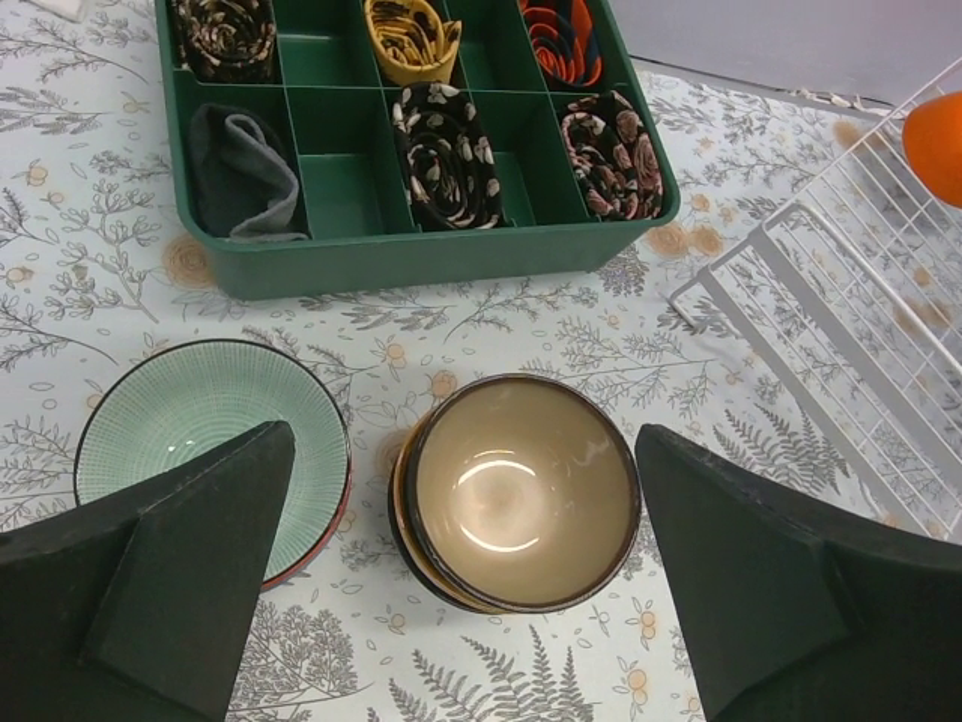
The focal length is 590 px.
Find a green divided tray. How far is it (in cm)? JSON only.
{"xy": [328, 104], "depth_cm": 37.1}
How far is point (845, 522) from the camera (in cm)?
8.5
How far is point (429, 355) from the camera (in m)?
0.393
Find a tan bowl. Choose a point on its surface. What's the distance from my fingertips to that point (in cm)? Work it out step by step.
Where the fingertips would meet: at (463, 438), depth ≈ 14.9 cm
Tan bowl: at (522, 495), depth ≈ 32.2 cm
Forward = object depth - fingertip depth = 32.2 - 14.9 = 17.3 cm
Right of the fingertips ≈ 3.0 cm
Down from the fingertips ≈ 5.2 cm
Total distance = sqrt(forward^2 + right^2 + down^2) = sqrt(17.3^2 + 3.0^2 + 5.2^2) = 18.3 cm
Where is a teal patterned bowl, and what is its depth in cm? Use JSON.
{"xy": [199, 394], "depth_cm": 28.4}
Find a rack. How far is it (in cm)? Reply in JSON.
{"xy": [844, 289], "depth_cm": 53.0}
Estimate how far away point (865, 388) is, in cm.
49.8
